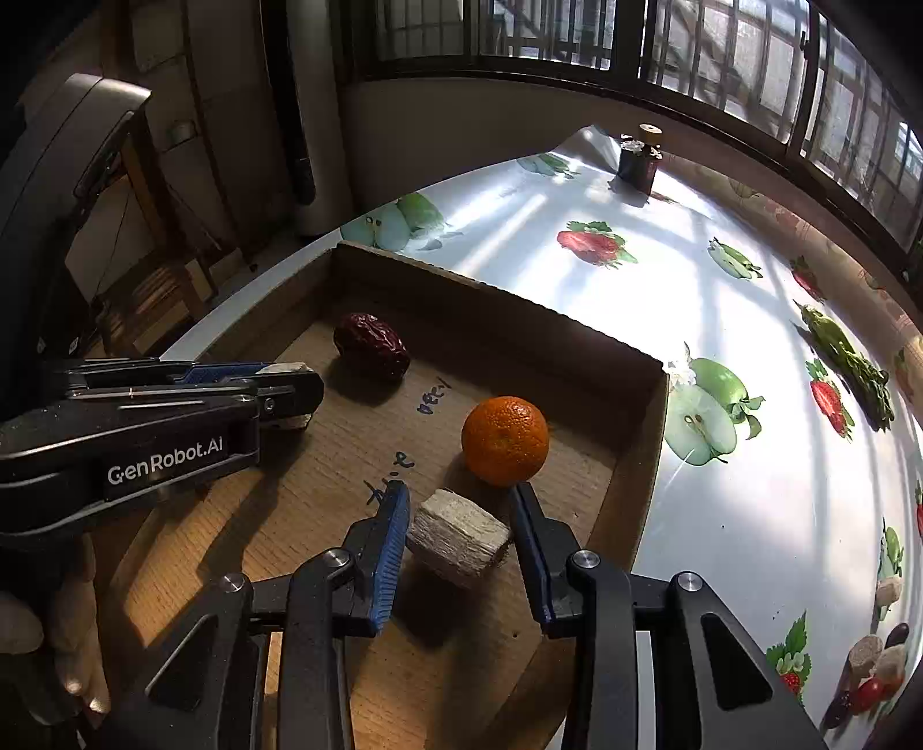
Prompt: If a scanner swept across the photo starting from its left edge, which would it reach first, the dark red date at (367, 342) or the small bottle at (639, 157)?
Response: the dark red date

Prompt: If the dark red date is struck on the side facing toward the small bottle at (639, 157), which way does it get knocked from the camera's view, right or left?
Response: left

